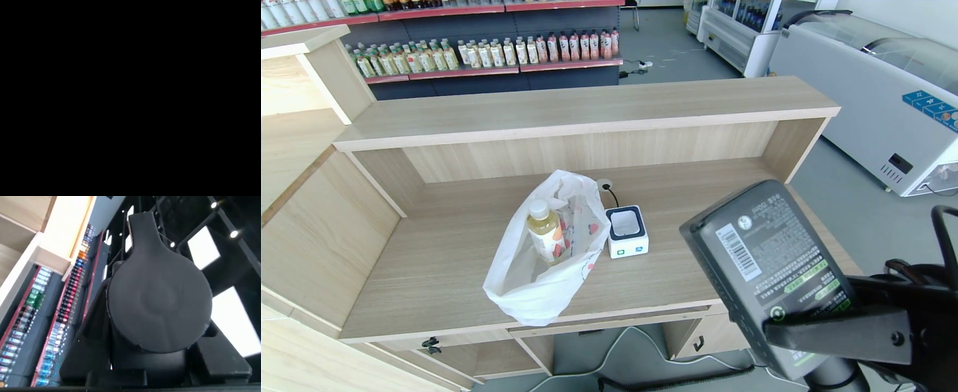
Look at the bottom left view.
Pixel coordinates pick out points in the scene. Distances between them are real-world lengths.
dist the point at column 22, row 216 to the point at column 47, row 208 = 0.113 m
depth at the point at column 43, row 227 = 0.722 m
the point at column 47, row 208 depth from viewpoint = 0.673 m
